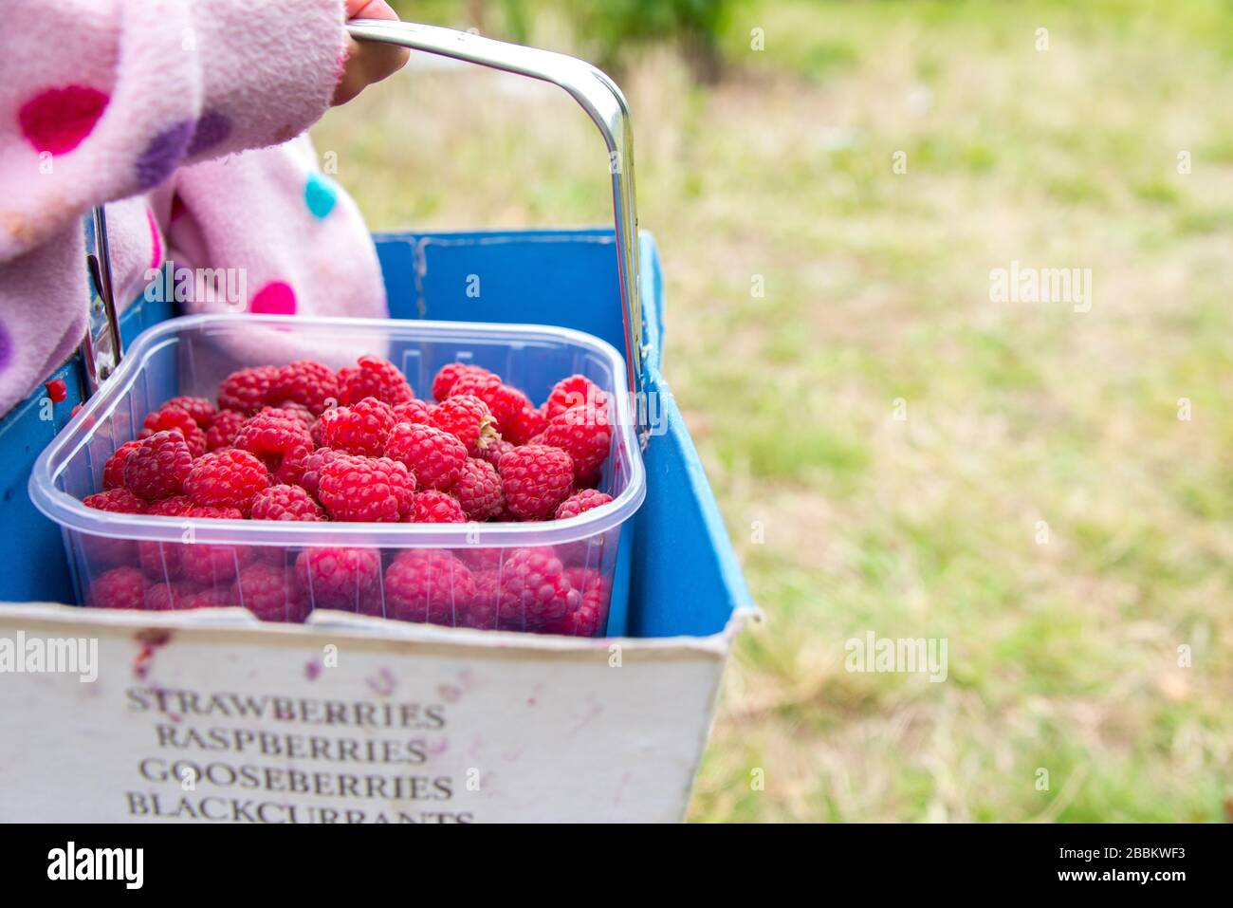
the metal basket handle @ (496, 58) z-depth = 0.483 metres
the clear plastic punnet @ (345, 550) distance from lens = 0.468 metres
estimated 3D distance, the metal basket handle @ (496, 58) to the surface at (518, 774) = 0.204 metres
the raspberry @ (365, 489) depth = 0.492 metres
depth reading for the surface at (94, 690) = 0.417 metres
measured depth of the surface at (518, 774) = 0.429 metres
the surface at (57, 126) depth from viewpoint = 0.448 metres
the surface at (204, 478) distance to camera = 0.501 metres
